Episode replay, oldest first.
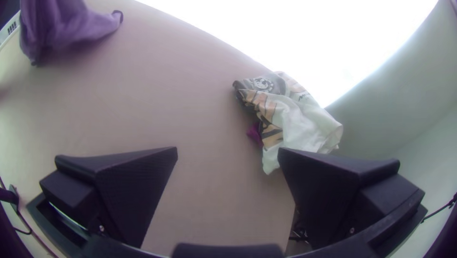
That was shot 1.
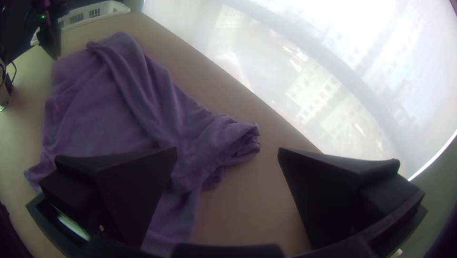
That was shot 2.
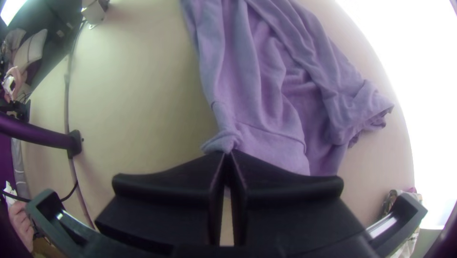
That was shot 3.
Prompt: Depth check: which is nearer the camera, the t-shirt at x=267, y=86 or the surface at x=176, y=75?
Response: The t-shirt at x=267, y=86.

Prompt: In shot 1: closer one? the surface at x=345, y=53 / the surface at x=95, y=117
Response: The surface at x=95, y=117.

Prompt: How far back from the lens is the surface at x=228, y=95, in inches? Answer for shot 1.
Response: 16.3 inches.

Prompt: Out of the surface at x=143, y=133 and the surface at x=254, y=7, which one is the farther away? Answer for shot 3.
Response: The surface at x=254, y=7.

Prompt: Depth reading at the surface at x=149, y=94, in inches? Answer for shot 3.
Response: 9.1 inches.

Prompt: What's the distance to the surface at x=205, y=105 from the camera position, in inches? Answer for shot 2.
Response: 14.2 inches.

